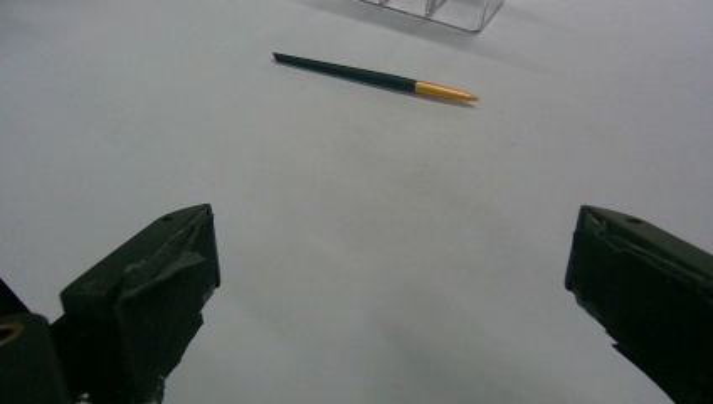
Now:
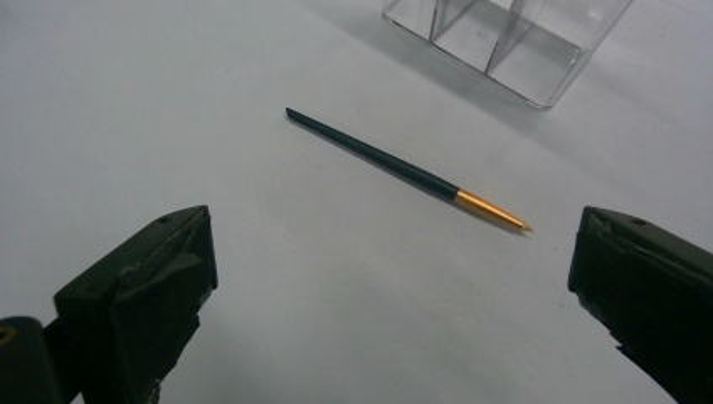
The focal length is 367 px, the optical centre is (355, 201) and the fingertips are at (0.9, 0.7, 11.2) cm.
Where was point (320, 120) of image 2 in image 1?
[300, 56]
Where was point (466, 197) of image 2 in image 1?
[423, 85]
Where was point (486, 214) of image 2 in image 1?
[441, 95]
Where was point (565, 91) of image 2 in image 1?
[489, 21]
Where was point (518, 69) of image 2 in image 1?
[451, 13]
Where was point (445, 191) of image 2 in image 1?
[406, 86]
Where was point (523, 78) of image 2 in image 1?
[456, 17]
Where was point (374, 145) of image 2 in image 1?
[344, 64]
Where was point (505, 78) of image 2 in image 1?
[442, 18]
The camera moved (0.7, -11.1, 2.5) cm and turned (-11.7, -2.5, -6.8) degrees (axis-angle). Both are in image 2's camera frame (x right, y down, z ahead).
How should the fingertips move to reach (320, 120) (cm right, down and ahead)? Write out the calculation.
Same point in image 1: (300, 56)
Lens distortion: small
Corrected for the turn = (300, 56) rotated by (11.7, 2.5, 6.8) degrees = (335, -44)
Shift in y = -44 - 120 = -164 px
Pixels from centre = -44 - 201 = -245 px
Depth = (focal length · move down - pixels from centre · move ahead) / shift = (367 · (-11.1) - (-245) · 2.5) / (-164) = (-4073.7 - (-612.5)) / (-164) = -3461.2 / (-164) = 21.1 cm
Right of the camera = (x - centre x) · depth / focal length = (320 - 355) · 21.1 / 367 = -2.0 cm
Down from the camera = (y - centre y) · depth / focal length = (120 - 201) · 21.1 / 367 = -4.7 cm
Offset = (right, down, depth) - fingertips = (-2.0, -4.7, 21.1) - (0.9, 0.7, 11.2) = (-2.9, -5.4, 9.9) cm
Would closing now pinch that exact spot? no
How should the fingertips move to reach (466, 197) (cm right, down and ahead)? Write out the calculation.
Same point in image 1: (423, 85)
Lens distortion: small
Corrected for the turn = (423, 85) rotated by (11.7, 2.5, 6.8) degrees = (466, 5)
Shift in y = 5 - 197 = -192 px
Pixels from centre = 5 - 201 = -196 px
Depth = (focal length · move down - pixels from centre · move ahead) / shift = (367 · (-11.1) - (-196) · 2.5) / (-192) = (-4073.7 - (-490)) / (-192) = -3583.7 / (-192) = 18.7 cm
Right of the camera = (x - centre x) · depth / focal length = (466 - 355) · 18.7 / 367 = 5.7 cm
Down from the camera = (y - centre y) · depth / focal length = (197 - 201) · 18.7 / 367 = -0.2 cm
Offset = (right, down, depth) - fingertips = (5.7, -0.2, 18.7) - (0.9, 0.7, 11.2) = (4.8, -0.9, 7.5) cm
Would closing now pinch that exact spot? no
